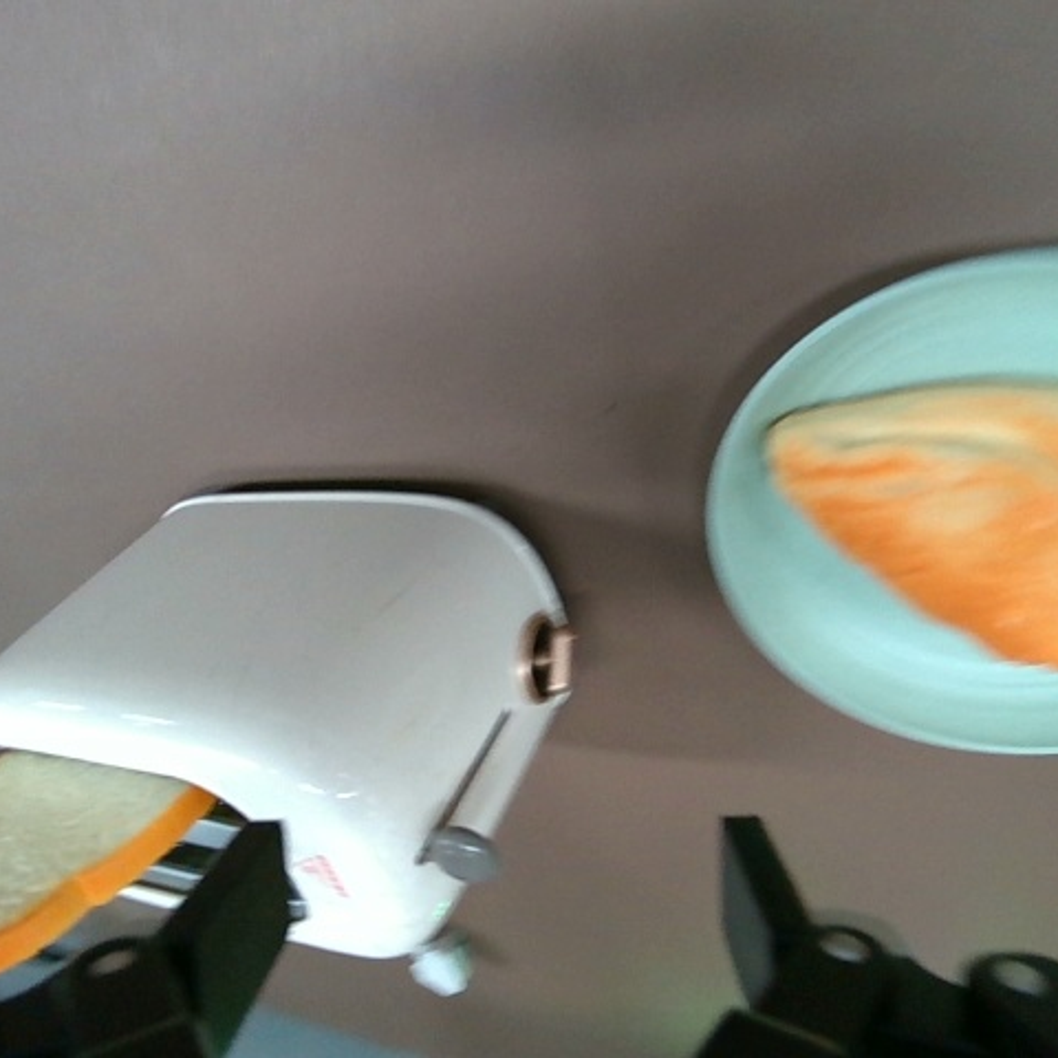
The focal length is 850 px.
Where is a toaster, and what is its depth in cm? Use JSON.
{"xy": [338, 660], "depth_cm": 30.0}
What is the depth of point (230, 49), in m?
0.311
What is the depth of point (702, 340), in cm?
31.1
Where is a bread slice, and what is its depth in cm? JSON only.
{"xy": [992, 501], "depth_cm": 26.1}
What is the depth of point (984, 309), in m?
0.265
